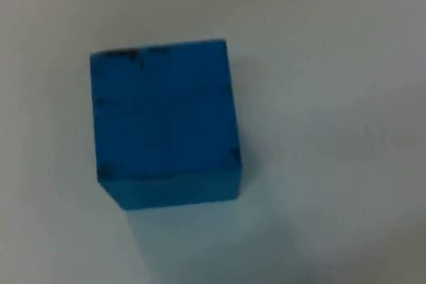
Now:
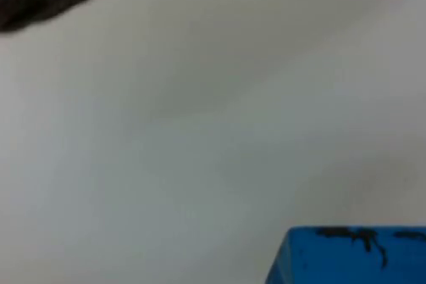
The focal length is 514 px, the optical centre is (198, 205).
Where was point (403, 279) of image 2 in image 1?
moved
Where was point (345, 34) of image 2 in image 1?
out of view
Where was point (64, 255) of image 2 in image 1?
out of view
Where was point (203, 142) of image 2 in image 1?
hidden
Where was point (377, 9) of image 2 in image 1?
out of view
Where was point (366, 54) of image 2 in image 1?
out of view
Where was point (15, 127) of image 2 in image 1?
out of view
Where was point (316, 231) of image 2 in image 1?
on the gripper
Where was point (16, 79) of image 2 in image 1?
out of view
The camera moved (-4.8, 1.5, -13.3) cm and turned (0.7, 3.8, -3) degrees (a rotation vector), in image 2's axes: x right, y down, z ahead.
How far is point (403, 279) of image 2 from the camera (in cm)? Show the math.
Same point in image 1: it moved, so can't triangulate
Depth ≈ 10.0 cm
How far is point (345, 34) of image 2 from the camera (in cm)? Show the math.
Same point in image 1: out of view, so can't triangulate
Depth ≈ 37.8 cm
